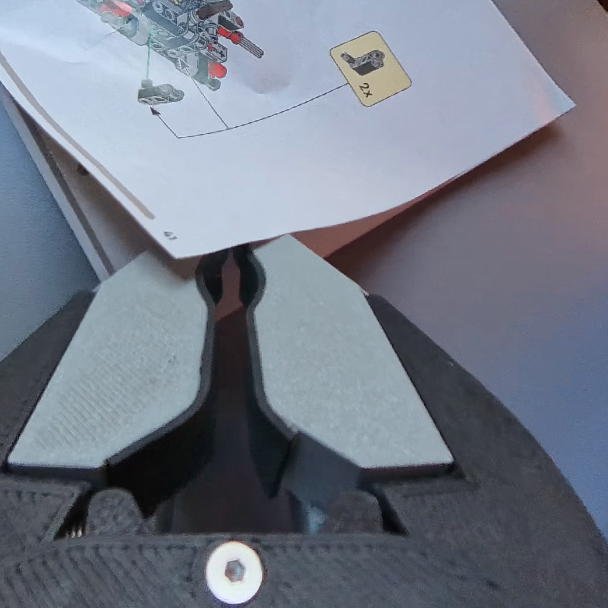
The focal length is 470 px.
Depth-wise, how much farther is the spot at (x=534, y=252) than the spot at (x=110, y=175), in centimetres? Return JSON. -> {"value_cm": 6.9}
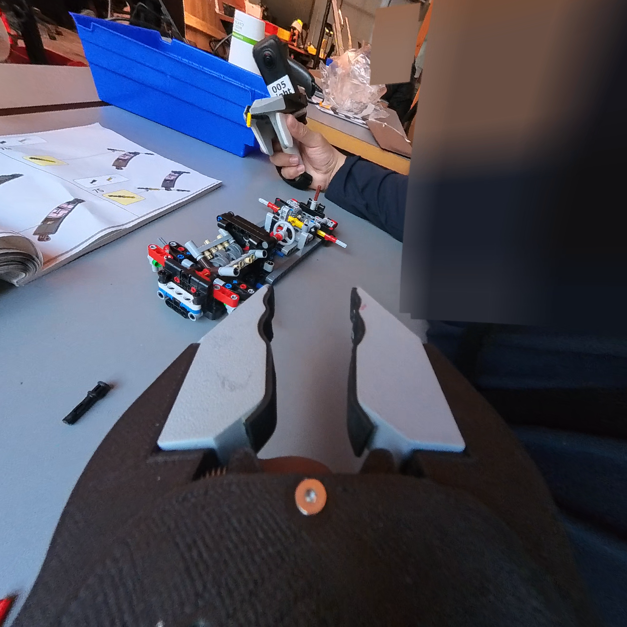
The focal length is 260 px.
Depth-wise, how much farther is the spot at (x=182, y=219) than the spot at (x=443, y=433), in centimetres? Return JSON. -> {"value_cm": 23.1}
